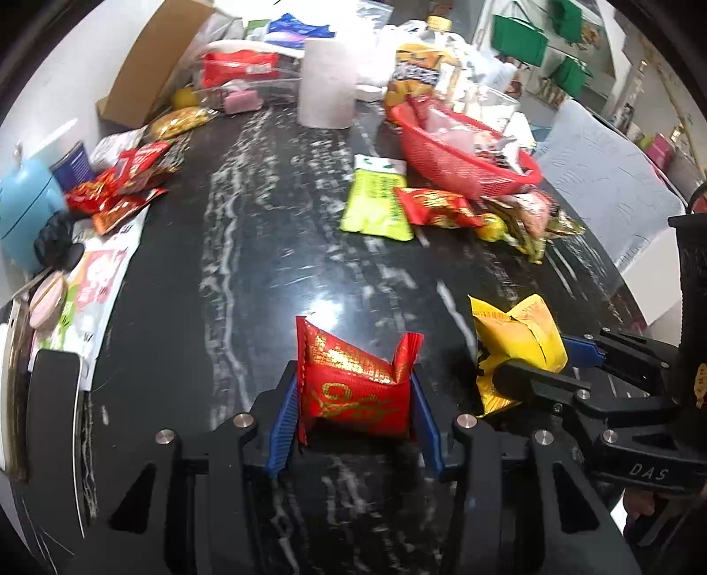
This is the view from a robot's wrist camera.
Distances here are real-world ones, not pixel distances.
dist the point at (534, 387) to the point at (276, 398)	108 millimetres
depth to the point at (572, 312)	193 millimetres
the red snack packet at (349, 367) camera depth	97 millimetres
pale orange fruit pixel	no pale orange fruit visible
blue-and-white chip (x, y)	no blue-and-white chip in view
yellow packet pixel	(513, 327)
